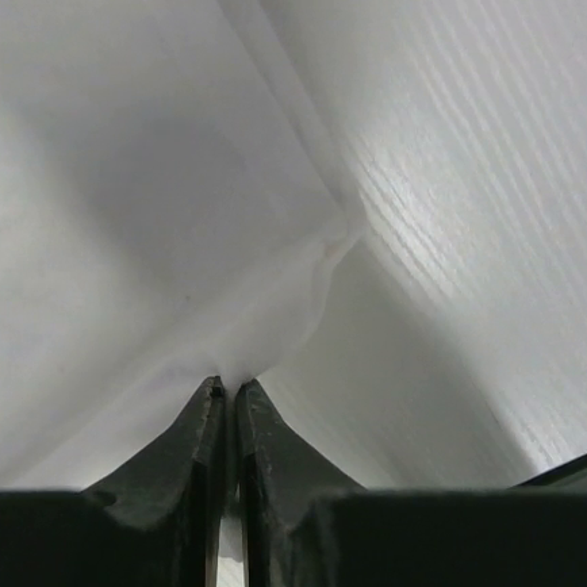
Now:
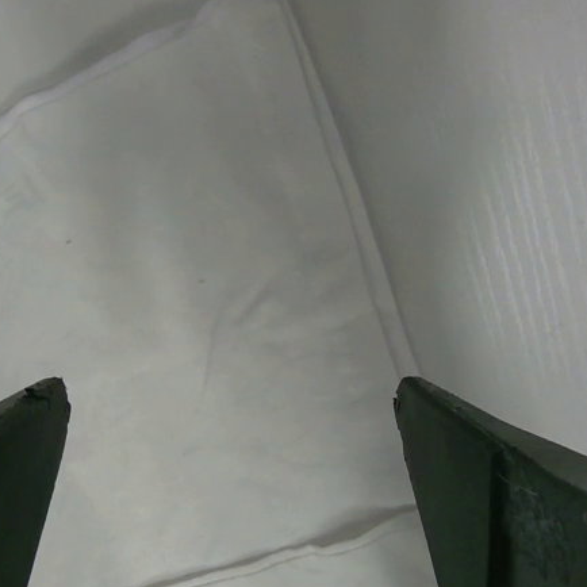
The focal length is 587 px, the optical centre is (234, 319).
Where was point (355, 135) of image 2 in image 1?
out of view
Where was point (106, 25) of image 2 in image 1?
out of view
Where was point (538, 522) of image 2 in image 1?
on the gripper
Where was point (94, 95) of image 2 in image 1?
out of view
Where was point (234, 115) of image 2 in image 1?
out of view
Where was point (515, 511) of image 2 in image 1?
on the gripper
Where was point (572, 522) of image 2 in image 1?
on the gripper
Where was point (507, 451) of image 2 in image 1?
on the gripper
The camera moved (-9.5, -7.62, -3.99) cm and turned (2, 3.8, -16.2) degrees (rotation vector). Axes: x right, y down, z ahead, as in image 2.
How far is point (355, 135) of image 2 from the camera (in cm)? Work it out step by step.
Same point in image 1: out of view, so can't triangulate
Estimated depth: about 21.0 cm
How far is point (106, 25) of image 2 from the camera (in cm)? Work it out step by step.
Same point in image 1: out of view, so can't triangulate
Estimated depth: about 20.7 cm
